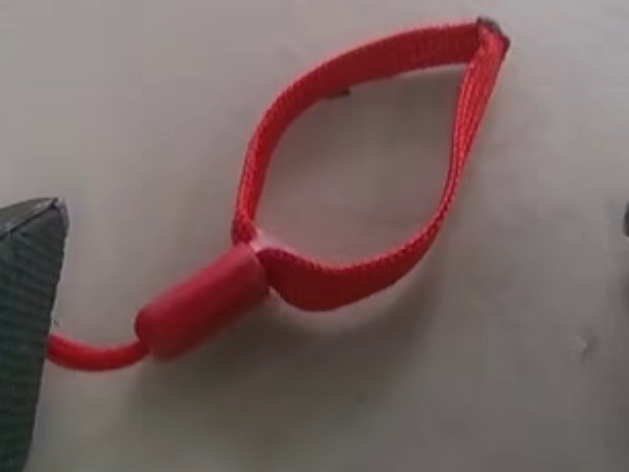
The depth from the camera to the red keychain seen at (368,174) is 11.3 centimetres.
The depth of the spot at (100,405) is 10.1 centimetres.
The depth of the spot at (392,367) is 10.3 centimetres.
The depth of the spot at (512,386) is 10.1 centimetres.
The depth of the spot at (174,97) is 11.9 centimetres.
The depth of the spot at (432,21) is 12.3 centimetres.
